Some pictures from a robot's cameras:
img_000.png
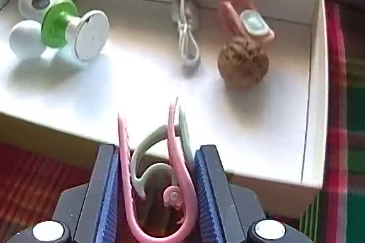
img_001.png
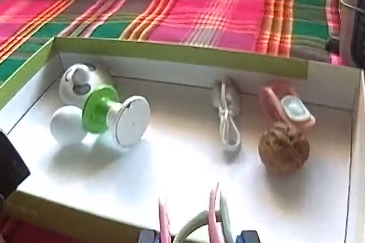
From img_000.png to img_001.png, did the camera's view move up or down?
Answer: up
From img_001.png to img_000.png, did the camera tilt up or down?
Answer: down
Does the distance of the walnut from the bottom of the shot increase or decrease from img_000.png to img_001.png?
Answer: decrease
